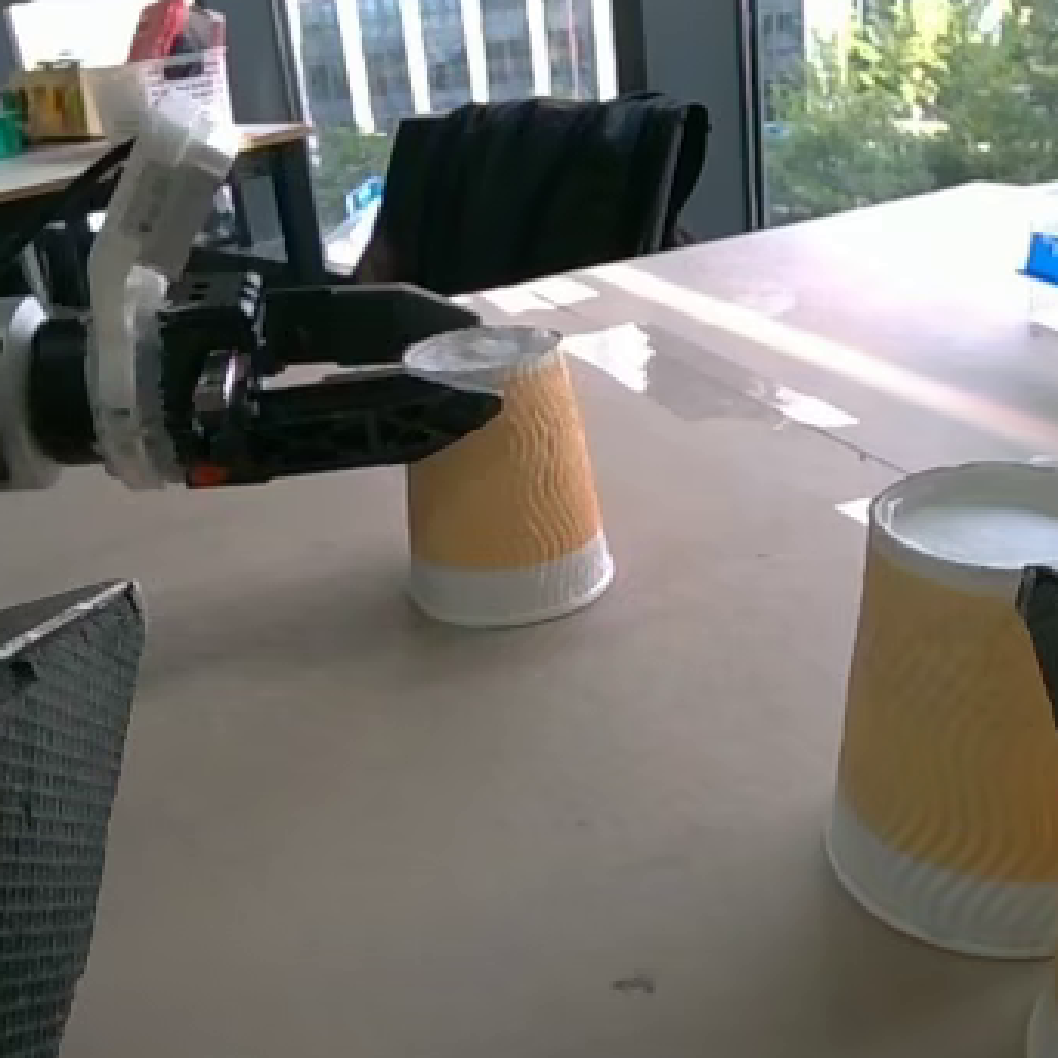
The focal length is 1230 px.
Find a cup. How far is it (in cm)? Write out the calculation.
Location: (508, 549)
Opposite edges: (507, 326), (511, 623)
Span in pixels = sqrt((511 - 507)**2 + (623 - 326)**2) = 297 px
Physical span ~ 9.7 cm
Depth = focal length * physical span / span in pixels = 1230 * 9.7 / 297 = 40.2 cm
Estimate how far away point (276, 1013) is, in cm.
26.4
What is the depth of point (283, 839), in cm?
31.8
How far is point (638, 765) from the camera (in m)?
0.33
